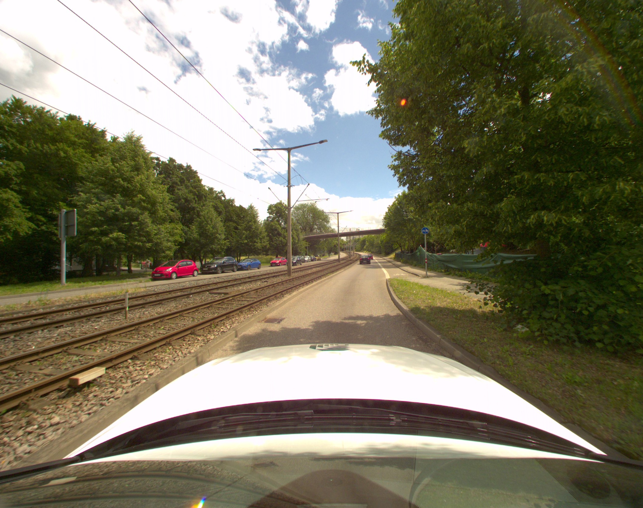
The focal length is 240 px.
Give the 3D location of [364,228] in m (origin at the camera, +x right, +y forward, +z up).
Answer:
(10.59, 67.05, 6.64)

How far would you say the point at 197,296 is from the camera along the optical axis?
32.3 ft

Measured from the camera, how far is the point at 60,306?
7654 mm

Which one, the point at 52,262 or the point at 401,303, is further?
the point at 52,262

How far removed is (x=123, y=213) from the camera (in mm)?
16848

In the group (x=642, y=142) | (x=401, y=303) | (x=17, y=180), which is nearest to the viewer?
(x=642, y=142)

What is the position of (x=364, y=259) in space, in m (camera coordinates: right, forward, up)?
(5.95, 37.12, -1.03)

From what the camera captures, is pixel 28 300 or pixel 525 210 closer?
pixel 525 210

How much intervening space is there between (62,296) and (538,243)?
15549mm

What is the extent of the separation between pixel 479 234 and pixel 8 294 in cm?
1721

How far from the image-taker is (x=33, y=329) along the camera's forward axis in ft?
17.9

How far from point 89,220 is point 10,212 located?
16.7 feet

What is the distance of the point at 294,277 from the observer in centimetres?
1879

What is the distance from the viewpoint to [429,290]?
823 cm

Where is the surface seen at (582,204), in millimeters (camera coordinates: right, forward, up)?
(3725, 3490, 694)

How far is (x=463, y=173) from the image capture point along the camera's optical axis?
4111mm

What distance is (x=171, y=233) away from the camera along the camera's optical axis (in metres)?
20.7

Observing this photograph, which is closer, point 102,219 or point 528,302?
point 528,302

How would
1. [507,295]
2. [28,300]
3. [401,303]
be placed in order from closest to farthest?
[507,295]
[401,303]
[28,300]

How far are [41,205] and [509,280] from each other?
1162 inches

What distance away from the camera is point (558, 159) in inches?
124

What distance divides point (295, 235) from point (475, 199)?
55.5 m

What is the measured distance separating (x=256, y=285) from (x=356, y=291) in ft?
20.4
